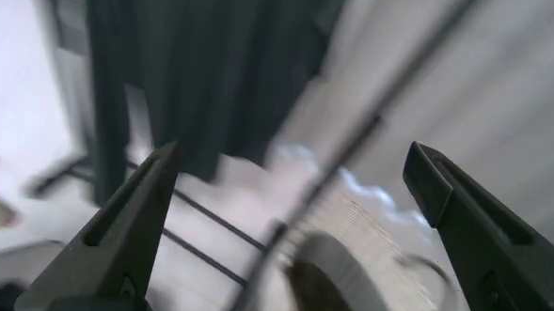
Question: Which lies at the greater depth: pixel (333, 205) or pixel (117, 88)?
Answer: Pixel (333, 205)

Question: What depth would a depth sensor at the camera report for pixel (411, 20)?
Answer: 92.2 cm

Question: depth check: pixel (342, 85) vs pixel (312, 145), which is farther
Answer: Pixel (312, 145)

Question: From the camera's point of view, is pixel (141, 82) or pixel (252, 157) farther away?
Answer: Pixel (252, 157)

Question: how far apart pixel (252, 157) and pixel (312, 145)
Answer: 57.4 cm

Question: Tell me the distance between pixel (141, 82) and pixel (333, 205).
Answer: 53.3 cm

